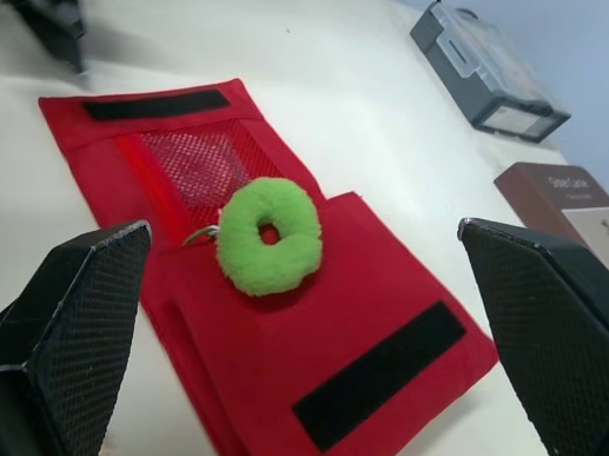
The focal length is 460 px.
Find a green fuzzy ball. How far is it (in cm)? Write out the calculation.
Position in the image: (260, 270)
Edge pixels: (218, 236), (319, 236)
Size in the image = 319 - 218 = 101 px
True size ≈ 5.5 cm
Depth = focal length * true size / size in the image = 460 * 5.5 / 101 = 25.0 cm
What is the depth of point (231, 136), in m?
0.37
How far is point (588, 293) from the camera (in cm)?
6.4
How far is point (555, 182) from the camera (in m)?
0.52
